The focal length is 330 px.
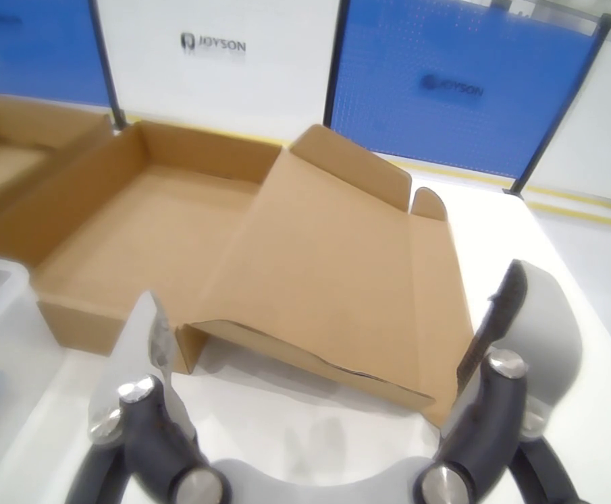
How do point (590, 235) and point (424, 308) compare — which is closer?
point (424, 308)

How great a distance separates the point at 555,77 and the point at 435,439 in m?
2.63

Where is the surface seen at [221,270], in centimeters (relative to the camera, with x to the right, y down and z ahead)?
(-7.2, 1.6, 28.3)

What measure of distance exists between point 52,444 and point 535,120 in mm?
2829

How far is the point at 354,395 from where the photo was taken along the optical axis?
0.900 feet

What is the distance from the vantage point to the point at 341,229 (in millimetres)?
389

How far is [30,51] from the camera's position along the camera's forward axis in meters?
2.30

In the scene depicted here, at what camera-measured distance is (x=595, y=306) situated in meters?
1.66

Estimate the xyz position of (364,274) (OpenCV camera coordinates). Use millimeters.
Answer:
(63, 25, 350)

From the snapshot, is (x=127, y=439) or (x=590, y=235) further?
(x=590, y=235)

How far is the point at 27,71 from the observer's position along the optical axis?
2396mm

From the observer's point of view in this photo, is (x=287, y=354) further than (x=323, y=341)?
No

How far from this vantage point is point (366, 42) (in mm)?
1982

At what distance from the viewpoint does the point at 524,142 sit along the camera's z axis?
2257 mm

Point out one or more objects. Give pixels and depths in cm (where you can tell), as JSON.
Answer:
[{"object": "open cardboard box", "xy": [190, 227], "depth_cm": 42.2}, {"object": "white table", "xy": [582, 348]}]

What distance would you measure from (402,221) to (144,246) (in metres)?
0.33

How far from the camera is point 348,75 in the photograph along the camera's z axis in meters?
2.10

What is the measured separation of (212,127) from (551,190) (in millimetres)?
2706
